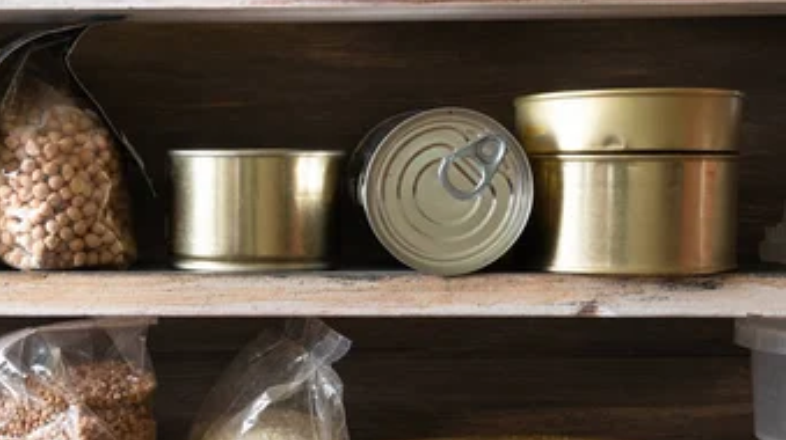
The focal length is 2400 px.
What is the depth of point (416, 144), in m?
1.12
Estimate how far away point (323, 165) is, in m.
1.14
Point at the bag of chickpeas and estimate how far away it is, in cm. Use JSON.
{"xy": [49, 160], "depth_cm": 113.2}
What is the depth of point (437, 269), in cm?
112.0
